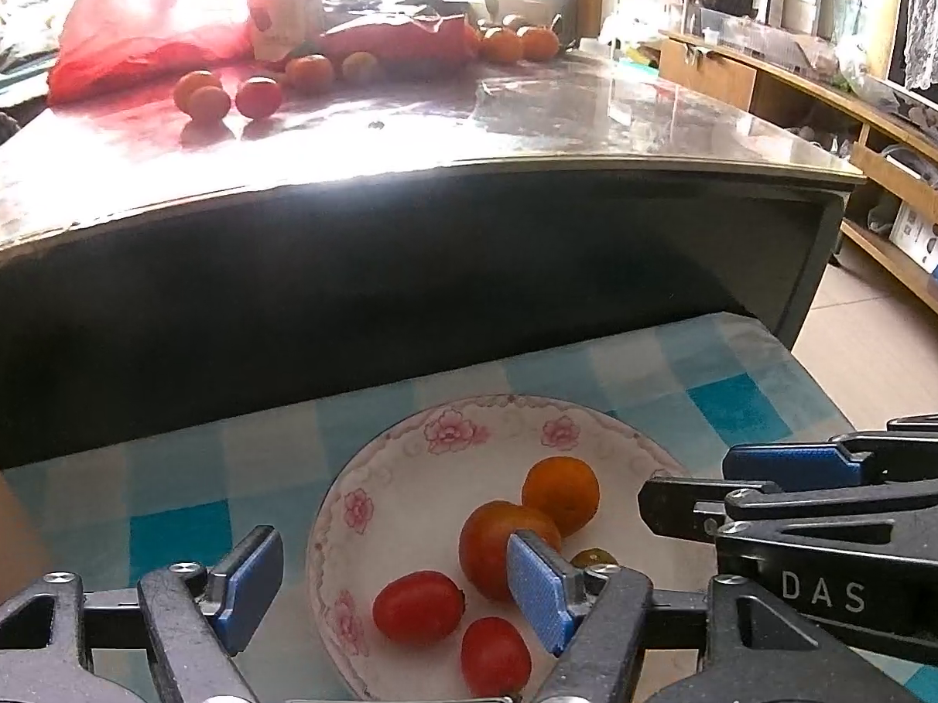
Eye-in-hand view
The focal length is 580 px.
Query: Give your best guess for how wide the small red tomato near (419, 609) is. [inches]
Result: 1.4 inches.
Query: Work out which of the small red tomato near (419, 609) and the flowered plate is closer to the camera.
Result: The small red tomato.
